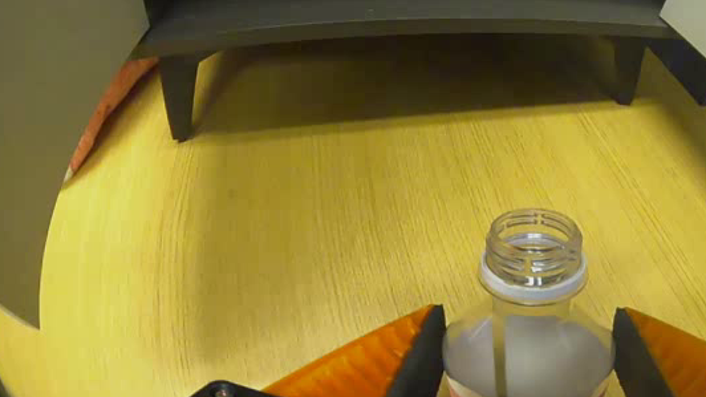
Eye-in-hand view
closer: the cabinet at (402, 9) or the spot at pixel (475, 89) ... cabinet at (402, 9)
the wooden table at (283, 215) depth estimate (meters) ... 0.32
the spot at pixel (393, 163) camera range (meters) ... 0.34
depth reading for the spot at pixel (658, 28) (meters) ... 0.25
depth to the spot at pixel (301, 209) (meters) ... 0.32
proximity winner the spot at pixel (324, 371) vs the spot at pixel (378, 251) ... spot at pixel (324, 371)
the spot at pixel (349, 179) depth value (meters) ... 0.33
